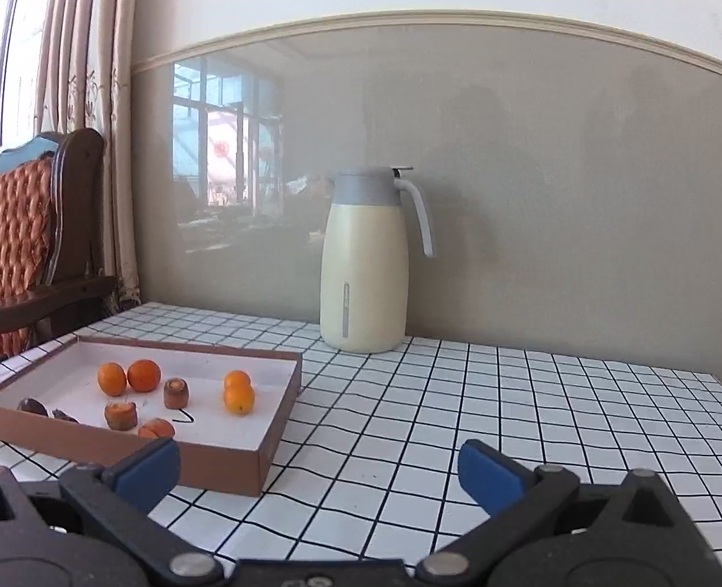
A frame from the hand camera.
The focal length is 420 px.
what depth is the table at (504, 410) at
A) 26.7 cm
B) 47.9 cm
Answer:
B) 47.9 cm
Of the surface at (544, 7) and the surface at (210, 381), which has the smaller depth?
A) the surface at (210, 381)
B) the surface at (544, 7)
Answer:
A) the surface at (210, 381)
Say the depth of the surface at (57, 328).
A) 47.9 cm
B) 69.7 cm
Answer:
B) 69.7 cm
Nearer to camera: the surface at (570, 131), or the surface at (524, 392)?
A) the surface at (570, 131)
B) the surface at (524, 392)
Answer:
B) the surface at (524, 392)
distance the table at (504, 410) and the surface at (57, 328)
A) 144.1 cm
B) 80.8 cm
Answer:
B) 80.8 cm
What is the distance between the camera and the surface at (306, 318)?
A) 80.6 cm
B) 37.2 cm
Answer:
A) 80.6 cm
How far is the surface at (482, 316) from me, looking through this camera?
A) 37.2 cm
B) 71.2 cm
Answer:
B) 71.2 cm
